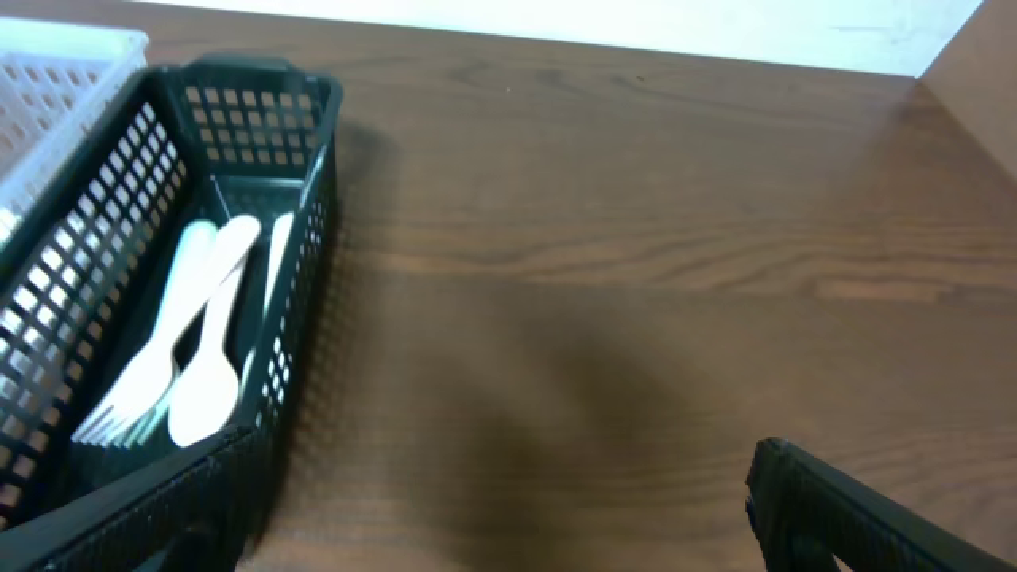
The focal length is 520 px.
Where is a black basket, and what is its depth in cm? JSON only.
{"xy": [210, 143], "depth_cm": 36.0}
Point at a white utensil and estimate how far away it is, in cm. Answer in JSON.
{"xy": [146, 375], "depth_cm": 27.0}
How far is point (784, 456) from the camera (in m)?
0.085
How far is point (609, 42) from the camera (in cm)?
57.7
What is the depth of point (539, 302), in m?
0.347
